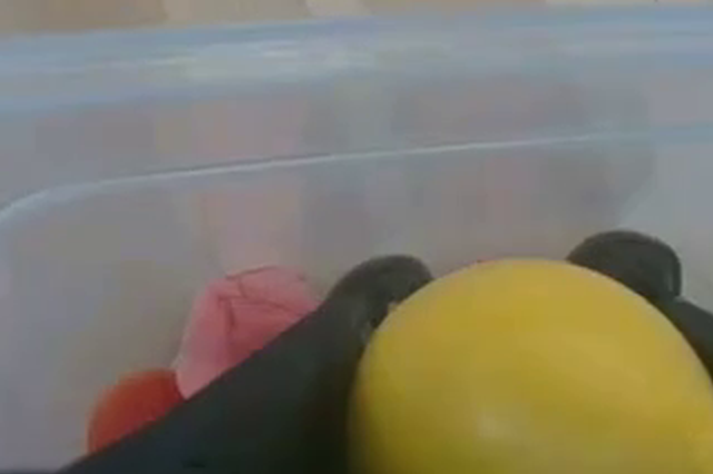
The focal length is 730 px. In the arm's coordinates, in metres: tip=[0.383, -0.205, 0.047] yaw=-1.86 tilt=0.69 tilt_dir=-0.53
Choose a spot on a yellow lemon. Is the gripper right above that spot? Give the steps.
Yellow lemon: at (542, 435)
Spot straight below the gripper: (511, 355)
Gap right in the picture ≈ -0.007 m (measured parallel to the ground, though from here the point appears right of the landing spot)
Gap up in the picture ≈ -0.012 m
Picture right, in the arm's axes = (cos(yaw), sin(yaw)) = (cos(-1.86), sin(-1.86)) = (-0.285, -0.958)
Picture up, in the arm's axes = (-sin(yaw), cos(yaw)) = (0.958, -0.285)
Move = gap right * picture right + gap up * picture up = -0.007 * (-0.285, -0.958) + (-0.012) * (0.958, -0.285) = (-0.010, 0.010) m
New position = tip + move = (0.383, -0.205) + (-0.010, 0.010) = (0.373, -0.195) m
Distance to move = sqrt((-0.010)^2 + 0.010^2) = 0.014 m
Lined up (within 0.02 m)? 0.014 < 0.02, so yes
